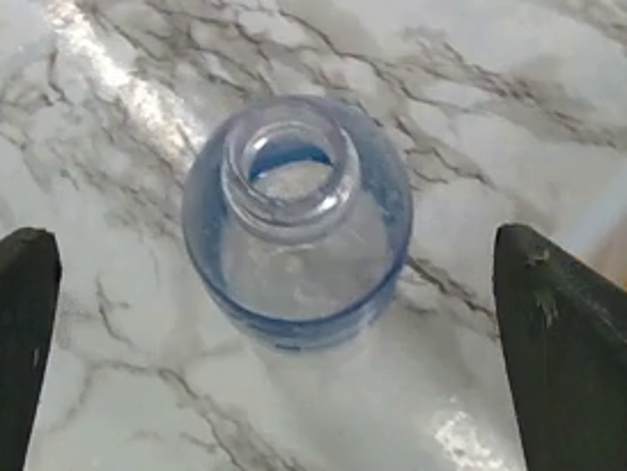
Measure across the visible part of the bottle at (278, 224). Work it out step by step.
Physical size ~ 5.8 cm
Edge pixels: (182, 224), (409, 224)
Size in the image = 409 - 182 = 227 px
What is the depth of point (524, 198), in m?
0.395
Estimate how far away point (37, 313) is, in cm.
14.0
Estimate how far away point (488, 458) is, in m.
0.362
